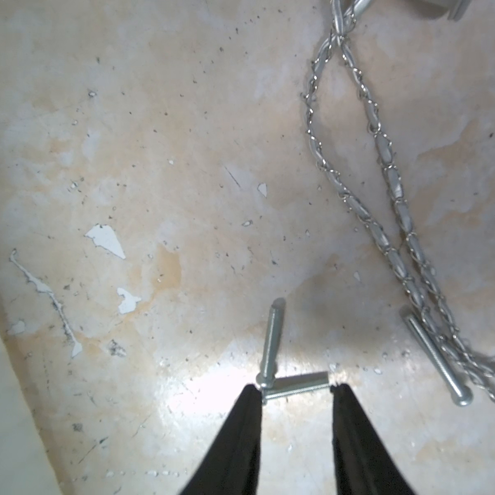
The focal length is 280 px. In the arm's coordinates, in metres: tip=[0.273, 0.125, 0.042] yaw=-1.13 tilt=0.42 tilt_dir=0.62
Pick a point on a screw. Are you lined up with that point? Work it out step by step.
Screw: at (459, 390)
Going straight down, the gripper lands at: (287, 358)
Offset right in the picture ≈ 0.074 m
Offset up in the picture ≈ -0.008 m
Picture right, in the arm's axes = (cos(yaw), sin(yaw)) = (cos(-1.13), sin(-1.13)) = (0.427, -0.904)
Picture up, in the arm's axes = (-sin(yaw), cos(yaw)) = (0.904, 0.427)
Move = offset right * picture right + offset up * picture up = 0.074 * (0.427, -0.904) + (-0.008) * (0.904, 0.427) = (0.024, -0.070) m
Goal = tip + move = (0.273, 0.125) + (0.024, -0.070) = (0.297, 0.055) m
Length of the move = sqrt(0.024^2 + (-0.070)^2) = 0.074 m
Lined up (within 0.02 m)? 0.074 >= 0.02, so no
